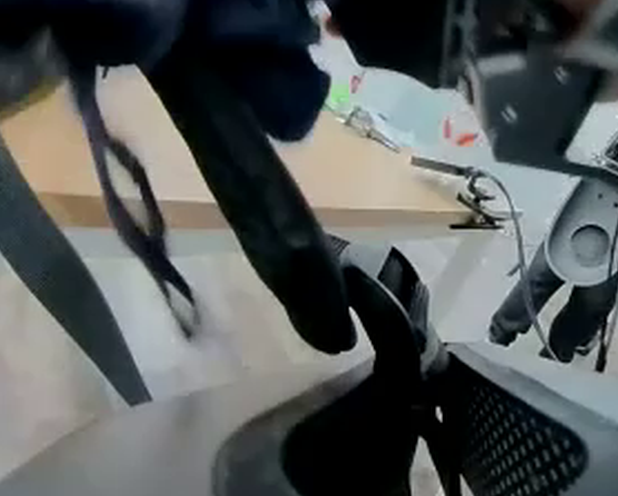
Query: Find the depth of point (316,201). Report lengths in centimetres. Answer in a sentence.
Result: The camera is 32.1 centimeters from point (316,201).
Query: What's the distance to point (412,207) from the camera position, in centimetres? Answer in a sentence.
Result: Point (412,207) sits about 40.5 centimeters away.
Query: If I'm looking through this camera, how far away is point (501,136), in centimetres? Tell me briefly.
Result: Depth: 10.6 centimeters.
Query: Depth reading at point (483,70), in centimetres? Answer in a sentence.
Result: Its depth is about 9.2 centimeters.
Query: Along the viewing direction, how far away is point (261,319), in centimetres? Tell me briefly.
Result: 128.9 centimeters from the camera.
Query: Estimate, in the real 3D scene, the distance from point (316,201) to point (405,152). Report lengths in centimetres. Tell me briefly.
Result: Somewhere around 42.4 centimeters.
Query: Let me know the depth of point (403,145). Report lengths in centimetres. Tell me briefly.
Result: Looks like 69.6 centimeters.
Query: Distance from point (412,207) to point (483,70), in centimetres? Answer in a sentence.
Result: The distance is about 32.0 centimeters.
